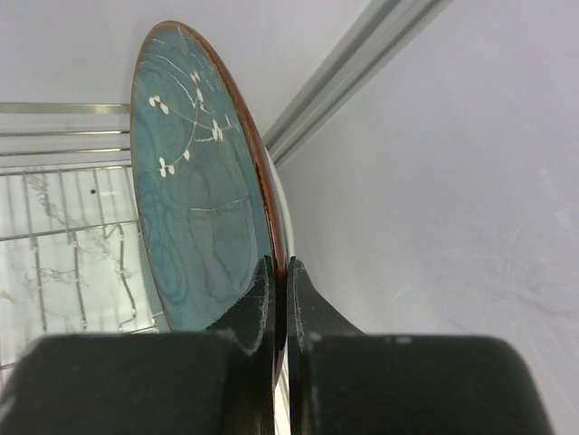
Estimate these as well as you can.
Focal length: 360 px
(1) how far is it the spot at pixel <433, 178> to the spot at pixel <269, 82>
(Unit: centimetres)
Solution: 17.1 cm
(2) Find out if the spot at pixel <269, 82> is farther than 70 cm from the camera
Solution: No
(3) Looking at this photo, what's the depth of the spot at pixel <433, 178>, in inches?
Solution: 10.3 in
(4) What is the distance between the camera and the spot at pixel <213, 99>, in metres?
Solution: 0.169 m
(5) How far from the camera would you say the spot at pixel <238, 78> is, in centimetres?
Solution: 30.8 cm
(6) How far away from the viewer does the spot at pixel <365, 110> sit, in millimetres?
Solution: 315 mm
